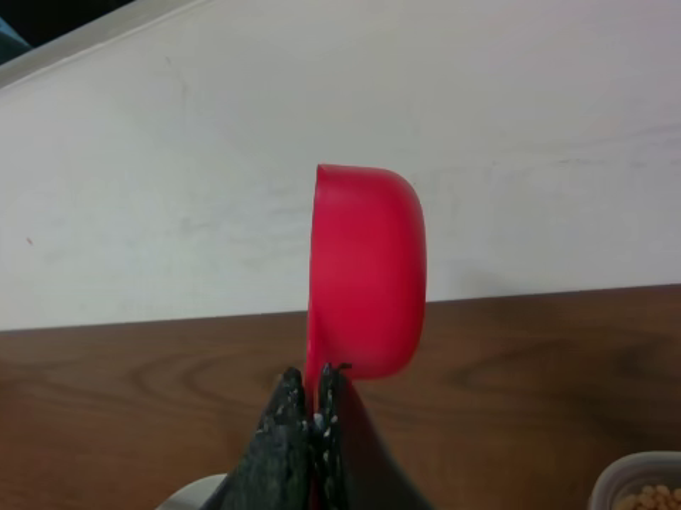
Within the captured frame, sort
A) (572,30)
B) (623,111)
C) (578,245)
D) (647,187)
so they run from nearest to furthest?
(572,30) < (623,111) < (647,187) < (578,245)

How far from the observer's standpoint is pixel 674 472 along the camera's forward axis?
0.861 ft

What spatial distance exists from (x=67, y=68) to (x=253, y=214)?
0.819 feet

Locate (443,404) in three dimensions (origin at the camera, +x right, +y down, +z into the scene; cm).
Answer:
(9.0, 13.3, 41.7)

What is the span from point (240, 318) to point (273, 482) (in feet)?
1.865

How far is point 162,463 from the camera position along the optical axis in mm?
448

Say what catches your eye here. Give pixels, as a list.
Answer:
- red scoop (366, 269)

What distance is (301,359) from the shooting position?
51.5 centimetres

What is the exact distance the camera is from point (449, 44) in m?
0.376

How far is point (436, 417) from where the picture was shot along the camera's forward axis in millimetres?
408

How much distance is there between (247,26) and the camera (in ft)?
1.308

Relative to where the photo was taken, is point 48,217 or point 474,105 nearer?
point 474,105

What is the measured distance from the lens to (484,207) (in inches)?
17.78

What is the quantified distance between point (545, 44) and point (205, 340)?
491 mm

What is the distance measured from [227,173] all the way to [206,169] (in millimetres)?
25

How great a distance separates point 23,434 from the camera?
546 millimetres

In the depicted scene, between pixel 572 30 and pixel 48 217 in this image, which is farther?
pixel 48 217

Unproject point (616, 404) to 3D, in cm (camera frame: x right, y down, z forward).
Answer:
(21.3, 11.6, 37.4)
